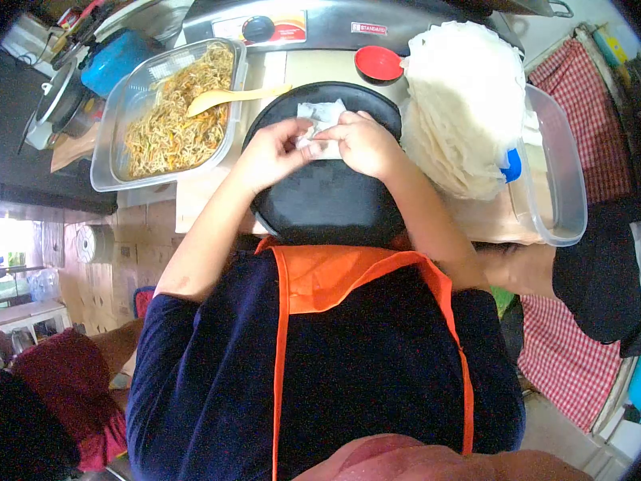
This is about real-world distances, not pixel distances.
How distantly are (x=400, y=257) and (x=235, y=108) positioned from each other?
308 mm

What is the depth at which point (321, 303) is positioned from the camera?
0.240 metres

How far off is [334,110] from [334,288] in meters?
0.282

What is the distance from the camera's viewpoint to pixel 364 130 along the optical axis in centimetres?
29.4

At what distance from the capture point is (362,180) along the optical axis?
38.6cm

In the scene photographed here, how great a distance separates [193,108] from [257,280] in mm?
279

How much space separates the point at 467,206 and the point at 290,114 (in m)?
0.342

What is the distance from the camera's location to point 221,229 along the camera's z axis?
0.975 ft

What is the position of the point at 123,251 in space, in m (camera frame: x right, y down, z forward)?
(-1.064, 0.054, 1.022)

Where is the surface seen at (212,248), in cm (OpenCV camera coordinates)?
(-13.6, 1.0, 29.0)

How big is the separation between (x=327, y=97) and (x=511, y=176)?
0.338 metres

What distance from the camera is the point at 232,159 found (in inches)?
14.98

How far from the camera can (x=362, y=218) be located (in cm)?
39.6

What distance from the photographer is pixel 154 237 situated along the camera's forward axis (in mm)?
1045

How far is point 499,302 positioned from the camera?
3.372 ft

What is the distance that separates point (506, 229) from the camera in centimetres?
38.7

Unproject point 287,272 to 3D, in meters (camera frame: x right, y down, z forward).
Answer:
(-0.037, 0.035, 0.273)
